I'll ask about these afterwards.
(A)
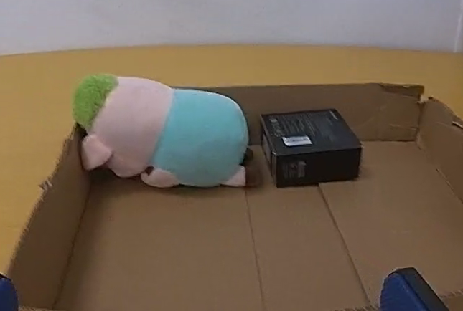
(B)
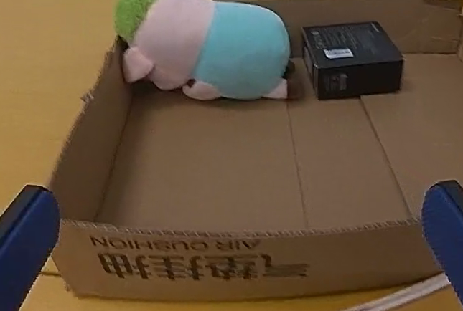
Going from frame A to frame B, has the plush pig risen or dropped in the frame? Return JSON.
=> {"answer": "risen"}
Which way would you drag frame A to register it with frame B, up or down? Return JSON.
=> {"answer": "up"}
